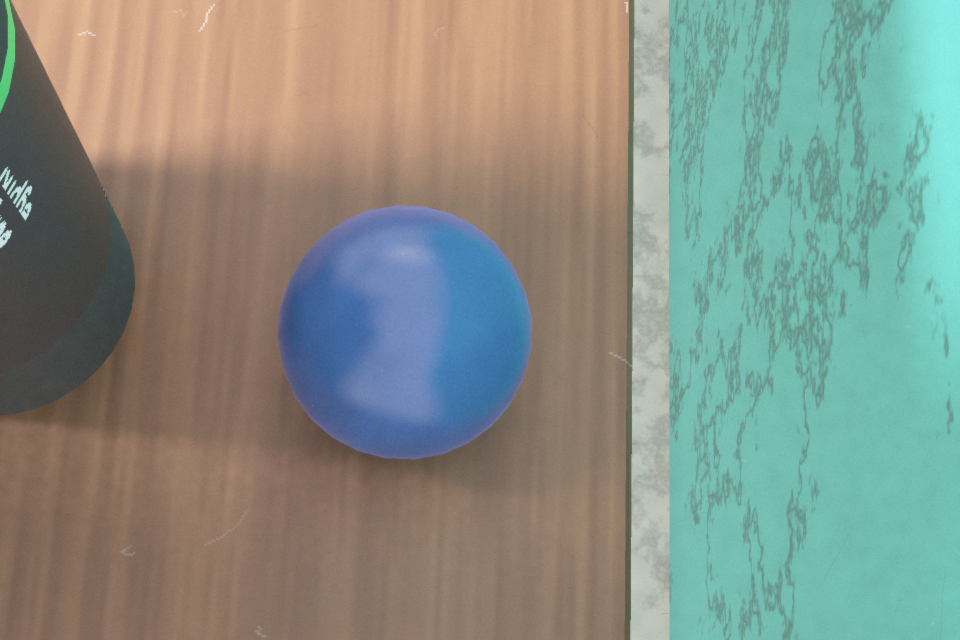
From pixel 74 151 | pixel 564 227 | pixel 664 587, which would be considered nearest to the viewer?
pixel 74 151

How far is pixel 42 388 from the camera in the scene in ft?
1.31

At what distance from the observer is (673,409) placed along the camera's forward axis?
1.20 m

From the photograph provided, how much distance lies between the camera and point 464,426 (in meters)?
0.37

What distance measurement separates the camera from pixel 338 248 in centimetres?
37.0

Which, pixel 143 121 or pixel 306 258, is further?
pixel 143 121

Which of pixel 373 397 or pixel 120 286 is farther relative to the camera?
pixel 120 286

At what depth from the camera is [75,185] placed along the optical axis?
34.3 cm

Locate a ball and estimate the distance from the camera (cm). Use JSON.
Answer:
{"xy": [404, 332], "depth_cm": 35.7}

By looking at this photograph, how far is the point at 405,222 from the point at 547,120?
0.300ft

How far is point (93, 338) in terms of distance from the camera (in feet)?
1.31

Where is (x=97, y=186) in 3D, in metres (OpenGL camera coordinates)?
(-0.097, 0.034, -0.374)

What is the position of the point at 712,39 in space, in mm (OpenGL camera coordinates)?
(175, 211, -1115)

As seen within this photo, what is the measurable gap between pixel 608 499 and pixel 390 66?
0.15 metres

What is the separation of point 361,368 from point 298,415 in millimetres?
63

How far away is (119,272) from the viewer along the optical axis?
40.1cm

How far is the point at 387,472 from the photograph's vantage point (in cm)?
41.4

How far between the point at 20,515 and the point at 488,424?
132 millimetres
